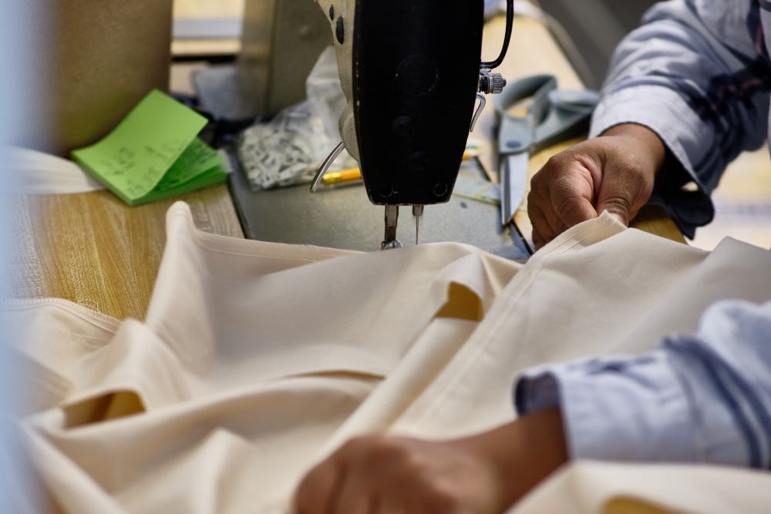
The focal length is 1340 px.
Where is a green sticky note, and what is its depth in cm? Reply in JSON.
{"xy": [153, 153], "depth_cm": 100.5}
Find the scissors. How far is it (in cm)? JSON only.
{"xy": [534, 129], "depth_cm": 107.0}
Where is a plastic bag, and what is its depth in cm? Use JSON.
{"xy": [297, 133], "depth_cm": 104.4}
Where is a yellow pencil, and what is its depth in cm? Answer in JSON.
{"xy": [357, 173], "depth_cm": 100.7}
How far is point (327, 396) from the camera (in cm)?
74.4
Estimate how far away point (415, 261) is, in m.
0.808
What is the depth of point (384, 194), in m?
0.823
